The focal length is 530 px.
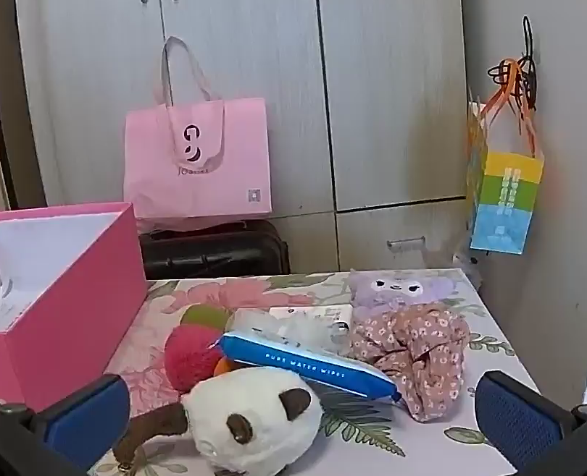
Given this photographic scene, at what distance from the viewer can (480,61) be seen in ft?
3.853

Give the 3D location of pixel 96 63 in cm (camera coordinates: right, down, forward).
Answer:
(-45.2, -40.3, 113.4)

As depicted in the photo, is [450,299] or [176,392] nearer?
[176,392]

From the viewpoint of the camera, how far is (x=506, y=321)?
1135mm

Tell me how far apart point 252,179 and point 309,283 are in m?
0.550

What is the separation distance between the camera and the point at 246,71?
3.869 ft

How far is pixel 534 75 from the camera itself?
2.924ft

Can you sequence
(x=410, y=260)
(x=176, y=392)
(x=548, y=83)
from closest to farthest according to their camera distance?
(x=176, y=392) < (x=548, y=83) < (x=410, y=260)

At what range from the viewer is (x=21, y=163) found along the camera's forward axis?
1.340m

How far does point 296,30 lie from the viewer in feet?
3.807

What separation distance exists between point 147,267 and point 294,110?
0.485 m

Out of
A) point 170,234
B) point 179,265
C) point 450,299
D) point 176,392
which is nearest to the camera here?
point 176,392

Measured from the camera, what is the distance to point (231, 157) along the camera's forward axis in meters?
1.114

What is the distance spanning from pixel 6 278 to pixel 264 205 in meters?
0.596

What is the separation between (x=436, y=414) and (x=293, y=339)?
12.4 centimetres

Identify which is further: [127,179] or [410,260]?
[410,260]

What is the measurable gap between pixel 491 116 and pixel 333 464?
0.794m

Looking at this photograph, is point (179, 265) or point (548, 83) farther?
point (179, 265)

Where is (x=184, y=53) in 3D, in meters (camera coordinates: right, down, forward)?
(-0.246, -0.416, 1.151)

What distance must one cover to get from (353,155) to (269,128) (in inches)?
8.25

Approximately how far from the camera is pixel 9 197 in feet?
3.279

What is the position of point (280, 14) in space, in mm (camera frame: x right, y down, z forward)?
(-31, -506, 1144)

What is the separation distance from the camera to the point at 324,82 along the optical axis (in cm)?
120.6
